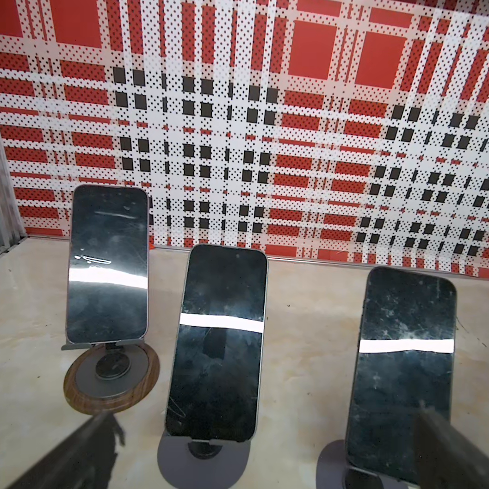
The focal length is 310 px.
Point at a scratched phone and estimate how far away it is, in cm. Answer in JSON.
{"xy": [108, 235], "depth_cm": 30.9}
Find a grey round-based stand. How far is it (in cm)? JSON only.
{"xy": [197, 472], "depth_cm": 26.9}
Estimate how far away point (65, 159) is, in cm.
56.1
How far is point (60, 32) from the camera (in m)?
0.47
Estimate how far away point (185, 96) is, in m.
0.53
